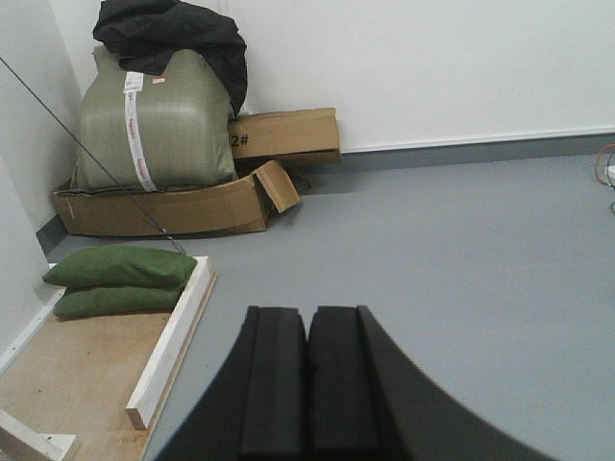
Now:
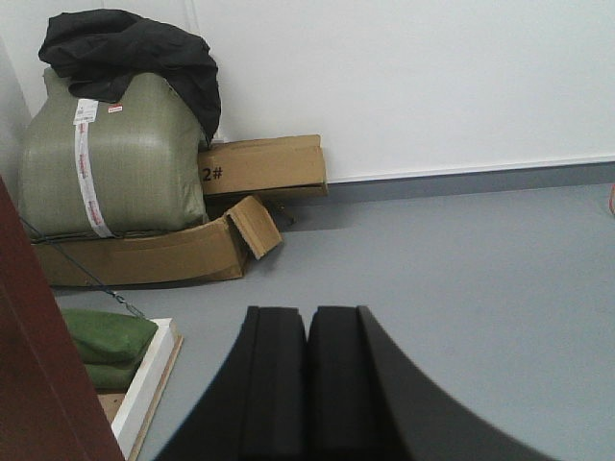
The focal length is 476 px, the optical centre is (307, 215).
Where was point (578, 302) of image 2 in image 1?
[555, 248]
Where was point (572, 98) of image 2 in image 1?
[563, 76]
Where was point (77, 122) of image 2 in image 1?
[126, 91]
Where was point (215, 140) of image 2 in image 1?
[242, 112]
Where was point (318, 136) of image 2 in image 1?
[333, 109]
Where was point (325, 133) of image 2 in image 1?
[339, 108]
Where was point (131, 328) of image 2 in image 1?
[176, 260]
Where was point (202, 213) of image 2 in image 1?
[232, 171]
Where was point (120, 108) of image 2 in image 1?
[163, 79]
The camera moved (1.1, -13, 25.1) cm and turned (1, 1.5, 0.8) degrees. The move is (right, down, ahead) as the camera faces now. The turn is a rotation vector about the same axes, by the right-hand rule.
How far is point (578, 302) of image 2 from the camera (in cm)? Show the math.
In image 1: (555, 248)
Lens distortion: small
Corrected for the turn = (555, 248) rotated by (-1, -1.5, -0.8) degrees = (540, 253)
Shift in y = 253 - 302 = -49 px
Pixels from centre = 253 - 215 = 38 px
Depth = (focal length * move down - pixels from centre * move ahead) / shift = (476 * (-13) - 38 * 25.1) / (-49) = (-6188 - 953.8) / (-49) = -7141.8 / (-49) = 145.8 cm
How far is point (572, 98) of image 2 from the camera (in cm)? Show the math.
In image 1: (563, 76)
Lens distortion: small
Corrected for the turn = (563, 76) rotated by (-1, -1.5, -0.8) degrees = (544, 83)
Shift in x = 544 - 572 = -28 px
Pixels from centre = 544 - 307 = 237 px
Depth = (focal length * move right - pixels from centre * move ahead) / shift = (476 * 1.1 - 237 * 25.1) / (-28) = (523.6 - 5948.7) / (-28) = -5425.1 / (-28) = 193.8 cm
